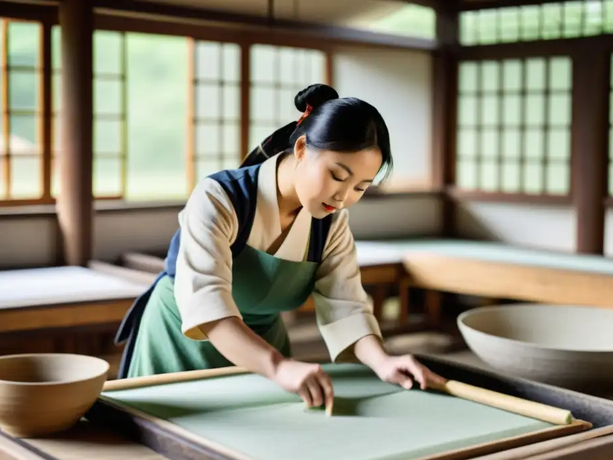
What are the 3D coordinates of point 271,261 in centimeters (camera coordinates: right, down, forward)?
(-8, 7, 208)

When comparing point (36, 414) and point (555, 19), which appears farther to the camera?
point (555, 19)

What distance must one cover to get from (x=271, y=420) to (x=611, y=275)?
3.61 meters

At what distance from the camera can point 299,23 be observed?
6.04m

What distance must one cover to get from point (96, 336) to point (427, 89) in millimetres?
3692

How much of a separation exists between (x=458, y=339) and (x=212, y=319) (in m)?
4.58

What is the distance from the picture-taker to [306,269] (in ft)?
7.01

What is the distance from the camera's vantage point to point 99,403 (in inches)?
67.2

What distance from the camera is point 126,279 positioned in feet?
14.8

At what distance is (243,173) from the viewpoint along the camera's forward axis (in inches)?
81.2

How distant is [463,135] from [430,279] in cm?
181

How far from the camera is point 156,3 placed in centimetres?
539

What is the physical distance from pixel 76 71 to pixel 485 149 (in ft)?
10.8

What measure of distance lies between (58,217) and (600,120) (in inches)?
142

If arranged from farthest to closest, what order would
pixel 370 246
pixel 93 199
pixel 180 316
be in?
pixel 370 246 > pixel 93 199 > pixel 180 316

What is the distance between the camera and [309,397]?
5.44 ft

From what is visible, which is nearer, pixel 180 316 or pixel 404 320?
pixel 180 316

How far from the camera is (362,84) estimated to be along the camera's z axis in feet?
23.2

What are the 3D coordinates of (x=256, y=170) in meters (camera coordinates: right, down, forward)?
(-0.12, -0.14, 2.08)

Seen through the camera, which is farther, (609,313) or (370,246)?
(370,246)

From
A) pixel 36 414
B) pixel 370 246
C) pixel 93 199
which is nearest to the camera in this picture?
pixel 36 414

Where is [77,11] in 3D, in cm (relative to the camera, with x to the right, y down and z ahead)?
(-126, -120, 490)

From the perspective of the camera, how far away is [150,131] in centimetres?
1896
